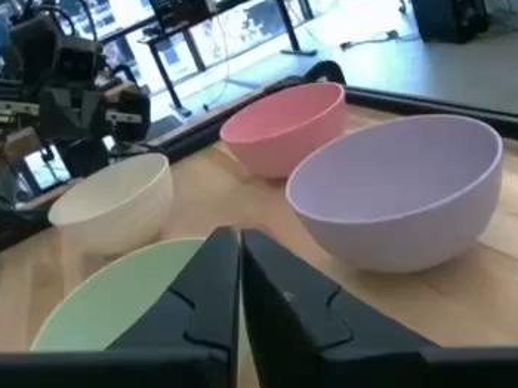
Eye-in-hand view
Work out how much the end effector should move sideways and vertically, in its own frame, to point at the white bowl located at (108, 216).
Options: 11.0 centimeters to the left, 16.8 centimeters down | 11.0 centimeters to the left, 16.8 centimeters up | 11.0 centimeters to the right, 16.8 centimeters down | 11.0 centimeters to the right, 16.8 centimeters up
11.0 centimeters to the left, 16.8 centimeters down
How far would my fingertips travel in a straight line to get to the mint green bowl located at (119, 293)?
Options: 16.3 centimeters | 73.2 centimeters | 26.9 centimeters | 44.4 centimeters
26.9 centimeters
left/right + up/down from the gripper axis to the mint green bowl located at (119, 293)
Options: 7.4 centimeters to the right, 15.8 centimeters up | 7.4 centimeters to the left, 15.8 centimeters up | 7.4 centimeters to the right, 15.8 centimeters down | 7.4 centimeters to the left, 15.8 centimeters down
7.4 centimeters to the left, 15.8 centimeters down
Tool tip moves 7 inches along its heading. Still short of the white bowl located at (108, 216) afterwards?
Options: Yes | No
Yes
